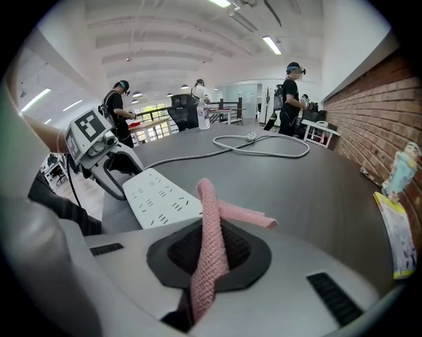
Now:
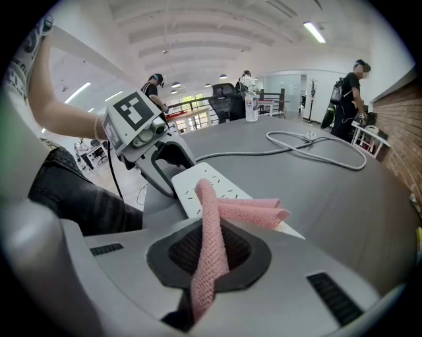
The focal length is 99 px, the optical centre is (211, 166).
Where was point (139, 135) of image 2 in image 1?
[93, 146]
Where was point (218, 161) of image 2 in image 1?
[165, 166]
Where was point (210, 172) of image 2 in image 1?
[154, 175]
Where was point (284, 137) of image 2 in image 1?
[229, 140]
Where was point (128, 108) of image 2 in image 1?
[85, 124]
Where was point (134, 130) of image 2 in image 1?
[89, 142]
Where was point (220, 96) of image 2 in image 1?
[178, 106]
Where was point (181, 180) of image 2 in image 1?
[131, 185]
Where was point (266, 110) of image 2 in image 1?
[225, 118]
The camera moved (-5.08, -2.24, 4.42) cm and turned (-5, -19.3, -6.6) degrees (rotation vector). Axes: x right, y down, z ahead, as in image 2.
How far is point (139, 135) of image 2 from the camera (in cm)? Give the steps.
Match in image 1: (93, 146)
Lens distortion: too large to triangulate
Depth by eye ≈ 14.8 cm
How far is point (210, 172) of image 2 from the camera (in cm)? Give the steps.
Match in image 1: (154, 175)
Lens distortion: too large to triangulate
Depth by eye ≈ 19.2 cm
